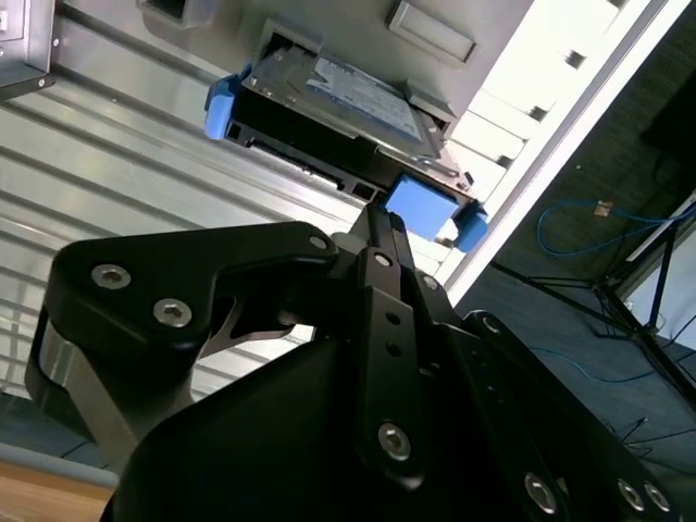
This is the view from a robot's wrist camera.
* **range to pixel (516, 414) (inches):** 3.2
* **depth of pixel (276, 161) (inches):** 13.0
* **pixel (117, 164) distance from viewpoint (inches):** 13.1
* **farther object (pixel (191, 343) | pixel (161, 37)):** pixel (161, 37)
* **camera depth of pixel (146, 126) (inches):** 12.4
